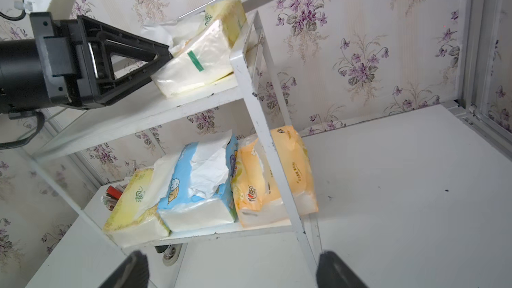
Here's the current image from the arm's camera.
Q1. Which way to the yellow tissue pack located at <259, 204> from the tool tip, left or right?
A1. From what I can see, right.

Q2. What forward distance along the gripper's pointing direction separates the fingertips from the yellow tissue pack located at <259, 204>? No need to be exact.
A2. About 0.15m, forward only.

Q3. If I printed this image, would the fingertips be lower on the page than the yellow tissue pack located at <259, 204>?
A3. Yes.

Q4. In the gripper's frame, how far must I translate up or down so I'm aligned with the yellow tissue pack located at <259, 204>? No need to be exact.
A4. Shift 0.11m down.

